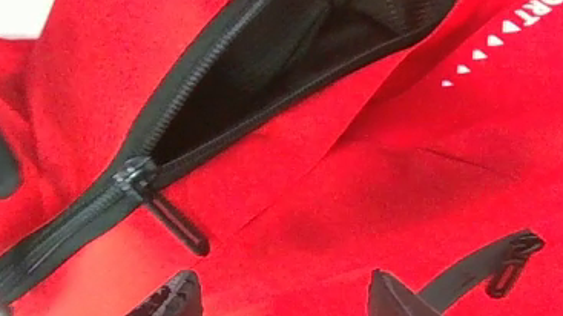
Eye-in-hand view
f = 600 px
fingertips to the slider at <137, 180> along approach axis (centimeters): 3.2
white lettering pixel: <534, 9>
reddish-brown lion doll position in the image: Reddish-brown lion doll not visible.
